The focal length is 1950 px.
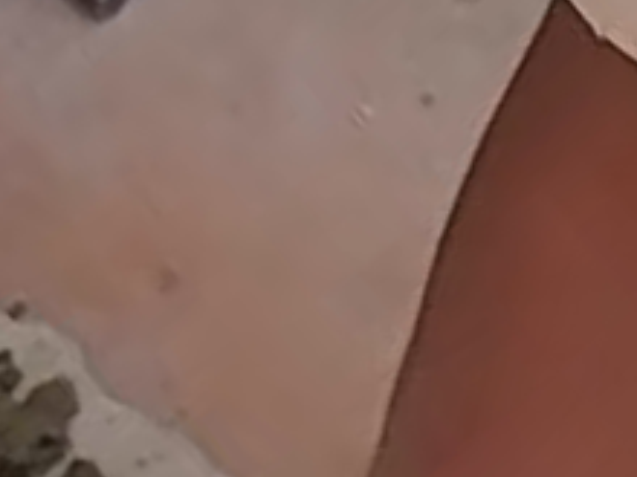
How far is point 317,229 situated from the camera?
1501mm

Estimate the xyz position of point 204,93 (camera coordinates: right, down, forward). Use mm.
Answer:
(-91, -116, 1581)

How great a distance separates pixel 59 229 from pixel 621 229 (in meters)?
1.100

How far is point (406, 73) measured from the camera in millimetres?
1547

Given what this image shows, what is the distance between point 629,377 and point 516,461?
0.035m

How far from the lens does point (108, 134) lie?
157.1 centimetres

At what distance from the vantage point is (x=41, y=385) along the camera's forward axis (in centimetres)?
91.7

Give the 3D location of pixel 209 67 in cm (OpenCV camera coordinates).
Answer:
(-8.7, -13.8, 159.0)

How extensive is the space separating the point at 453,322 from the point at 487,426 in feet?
0.088

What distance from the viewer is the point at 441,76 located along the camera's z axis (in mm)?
1538

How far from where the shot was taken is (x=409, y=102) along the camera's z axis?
5.039 ft

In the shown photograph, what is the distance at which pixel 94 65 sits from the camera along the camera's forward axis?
1615 mm

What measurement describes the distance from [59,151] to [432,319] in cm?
110.1

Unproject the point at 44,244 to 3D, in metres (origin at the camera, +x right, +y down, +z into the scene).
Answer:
(-0.205, 0.003, 1.520)

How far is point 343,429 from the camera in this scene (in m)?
1.406

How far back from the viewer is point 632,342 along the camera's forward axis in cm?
46.9

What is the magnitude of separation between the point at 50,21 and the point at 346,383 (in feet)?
1.414
